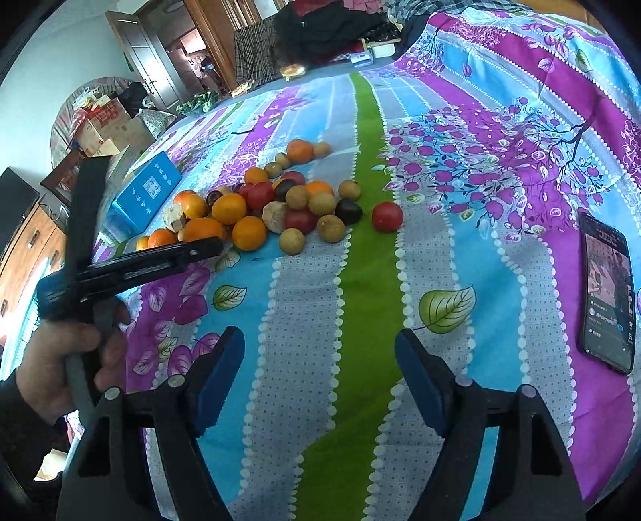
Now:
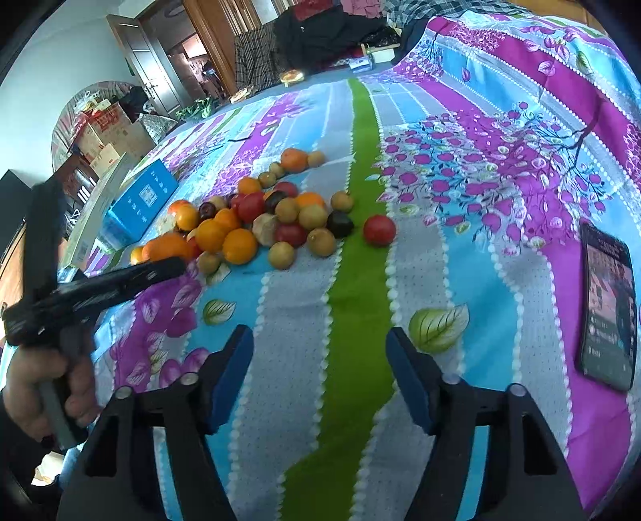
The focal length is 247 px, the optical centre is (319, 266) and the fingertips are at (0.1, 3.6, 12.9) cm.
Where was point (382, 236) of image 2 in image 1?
[390, 222]
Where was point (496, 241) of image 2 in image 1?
[499, 227]
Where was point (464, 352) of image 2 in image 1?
[472, 329]
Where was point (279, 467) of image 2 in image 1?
[295, 449]
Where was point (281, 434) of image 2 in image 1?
[296, 417]
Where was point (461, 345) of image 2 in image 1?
[469, 323]
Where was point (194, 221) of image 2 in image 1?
[202, 210]
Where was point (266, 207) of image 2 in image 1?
[275, 195]
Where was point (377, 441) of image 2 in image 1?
[393, 417]
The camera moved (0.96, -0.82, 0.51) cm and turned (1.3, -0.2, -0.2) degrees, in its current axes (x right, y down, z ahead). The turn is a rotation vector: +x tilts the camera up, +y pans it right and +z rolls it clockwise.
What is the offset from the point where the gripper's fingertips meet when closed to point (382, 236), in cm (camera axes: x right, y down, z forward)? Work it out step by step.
Match in image 1: (390, 222)
Lens distortion: small
With the camera's turn undone = (390, 222) rotated by (-1.3, 0.2, 0.2) degrees = (391, 228)
Shift in x = 391 - 382 = 9 px, too small to triangulate
Depth by eye ≈ 19.6 cm
Right of the camera ≈ 5.2 cm
Down from the camera ≈ -2.5 cm
From the fingertips = (right, down, depth) - fingertips = (5.2, -2.5, 19.6) - (0.1, 3.6, 12.9) = (5.1, -6.1, 6.7) cm
If I closed now, would that point be between the fingertips? no
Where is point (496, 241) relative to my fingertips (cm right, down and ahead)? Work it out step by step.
Match in image 1: (499, 227)
Lens distortion: too large to triangulate
Depth by eye ≈ 16.7 cm
Right of the camera ≈ 14.9 cm
Down from the camera ≈ -2.2 cm
From the fingertips = (right, down, depth) - fingertips = (14.9, -2.2, 16.7) - (0.1, 3.6, 12.9) = (14.8, -5.8, 3.8) cm
If I closed now, would that point be between the fingertips? no
